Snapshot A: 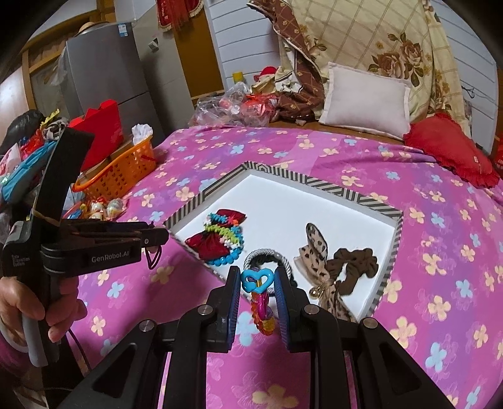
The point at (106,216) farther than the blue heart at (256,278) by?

11.1 in

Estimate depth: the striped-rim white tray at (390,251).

8.6 in

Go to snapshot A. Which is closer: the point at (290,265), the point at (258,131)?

The point at (290,265)

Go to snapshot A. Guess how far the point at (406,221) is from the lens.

10.2 in

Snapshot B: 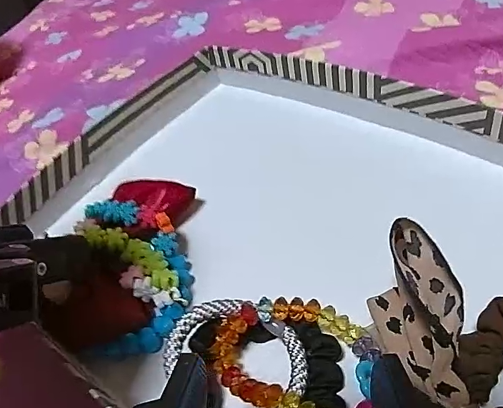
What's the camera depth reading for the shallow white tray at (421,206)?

8.6 in

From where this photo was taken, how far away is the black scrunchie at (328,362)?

6.4 in

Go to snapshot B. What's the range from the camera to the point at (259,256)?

8.6 in

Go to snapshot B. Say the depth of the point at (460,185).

8.8 in

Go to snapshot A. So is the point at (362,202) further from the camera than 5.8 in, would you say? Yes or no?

Yes

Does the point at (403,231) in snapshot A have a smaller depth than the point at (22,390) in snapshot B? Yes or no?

No

